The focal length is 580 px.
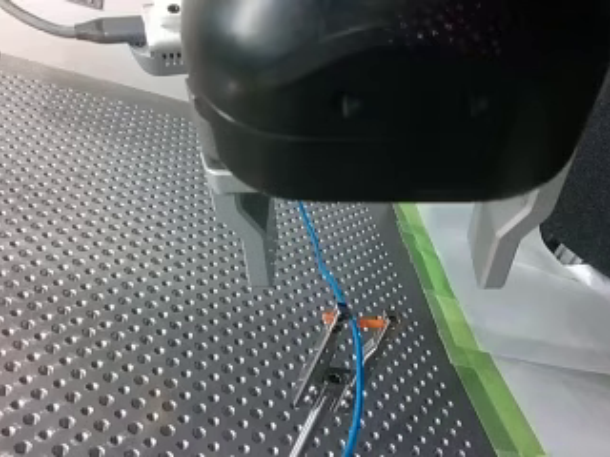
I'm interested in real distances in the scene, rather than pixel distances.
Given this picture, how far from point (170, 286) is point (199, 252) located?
2.52 inches

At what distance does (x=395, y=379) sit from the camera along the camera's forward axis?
19.03 inches

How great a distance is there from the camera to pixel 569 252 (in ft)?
2.955

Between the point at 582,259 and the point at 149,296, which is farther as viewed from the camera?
the point at 582,259

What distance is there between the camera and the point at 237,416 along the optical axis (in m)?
0.401

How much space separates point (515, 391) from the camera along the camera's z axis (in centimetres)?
52.4

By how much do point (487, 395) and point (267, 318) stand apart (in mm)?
206

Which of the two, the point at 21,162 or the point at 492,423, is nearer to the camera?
the point at 492,423

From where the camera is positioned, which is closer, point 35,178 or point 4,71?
point 35,178

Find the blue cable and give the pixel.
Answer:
(359, 360)

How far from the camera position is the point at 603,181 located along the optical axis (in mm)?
851

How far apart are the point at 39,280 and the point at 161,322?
9.7 cm

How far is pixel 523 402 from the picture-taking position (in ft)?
1.686

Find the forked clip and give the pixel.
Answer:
(374, 322)

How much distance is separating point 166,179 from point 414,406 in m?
0.362

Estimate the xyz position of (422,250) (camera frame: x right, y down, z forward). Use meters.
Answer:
(0.143, 0.027, 0.701)

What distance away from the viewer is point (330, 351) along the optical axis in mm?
271

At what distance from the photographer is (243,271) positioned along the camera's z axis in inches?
21.56

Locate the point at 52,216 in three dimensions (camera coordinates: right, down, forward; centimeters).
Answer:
(-22.3, -1.1, 52.7)
